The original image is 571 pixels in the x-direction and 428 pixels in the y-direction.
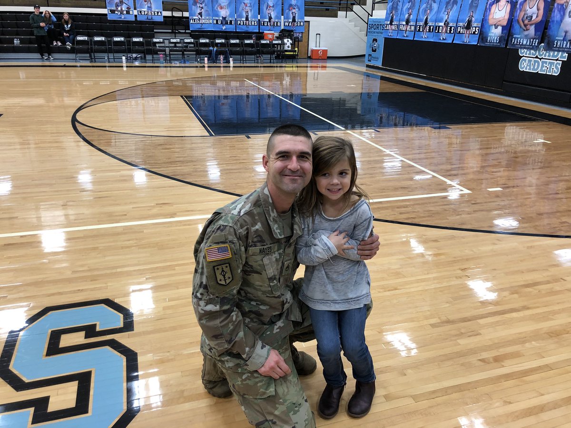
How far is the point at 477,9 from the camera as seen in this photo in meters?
12.3

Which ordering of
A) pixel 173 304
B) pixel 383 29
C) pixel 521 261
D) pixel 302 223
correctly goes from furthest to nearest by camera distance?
pixel 383 29 → pixel 521 261 → pixel 173 304 → pixel 302 223

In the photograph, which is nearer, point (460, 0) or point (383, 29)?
point (460, 0)

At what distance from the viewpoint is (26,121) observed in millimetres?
7523

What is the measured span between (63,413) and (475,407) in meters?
1.81

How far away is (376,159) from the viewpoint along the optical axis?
6.07 meters

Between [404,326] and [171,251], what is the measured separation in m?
1.79

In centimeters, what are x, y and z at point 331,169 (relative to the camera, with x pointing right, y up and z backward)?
(18, 17, -180)

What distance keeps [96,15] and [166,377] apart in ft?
64.2

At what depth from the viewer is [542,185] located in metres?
5.19

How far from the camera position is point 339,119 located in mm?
8492

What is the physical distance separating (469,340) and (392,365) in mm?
512

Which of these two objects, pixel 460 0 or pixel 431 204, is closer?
pixel 431 204

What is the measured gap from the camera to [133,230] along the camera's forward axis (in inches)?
150

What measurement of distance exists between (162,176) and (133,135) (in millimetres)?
2093

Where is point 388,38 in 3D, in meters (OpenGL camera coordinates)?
(3.69, 6.27, -16.48)

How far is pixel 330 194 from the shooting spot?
72.6 inches

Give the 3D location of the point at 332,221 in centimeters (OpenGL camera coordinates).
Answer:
(19, -3, -192)

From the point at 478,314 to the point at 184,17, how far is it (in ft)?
64.9

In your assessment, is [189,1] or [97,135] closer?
[97,135]

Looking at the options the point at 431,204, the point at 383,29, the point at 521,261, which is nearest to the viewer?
the point at 521,261

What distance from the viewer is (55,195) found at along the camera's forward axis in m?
4.50

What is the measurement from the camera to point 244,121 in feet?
26.9
